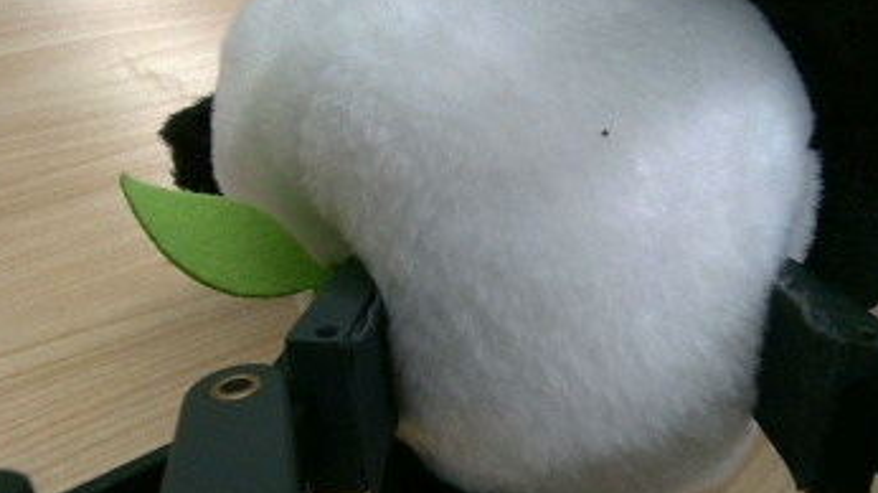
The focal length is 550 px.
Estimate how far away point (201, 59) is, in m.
0.228
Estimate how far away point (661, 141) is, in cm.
8.8
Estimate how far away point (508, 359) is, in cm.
8.5
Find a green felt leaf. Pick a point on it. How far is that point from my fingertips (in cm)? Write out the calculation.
Where the fingertips would meet: at (559, 284), depth ≈ 11.2 cm
Green felt leaf: at (216, 240), depth ≈ 11.8 cm
Ahead = object depth - fingertip depth = 11.8 - 11.2 = 0.6 cm
Right of the fingertips ≈ -7.3 cm
Down from the fingertips ≈ -0.9 cm
Total distance = √(ahead² + right² + down²) = √(0.6² + (-7.3)² + (-0.9)²) = 7.4 cm
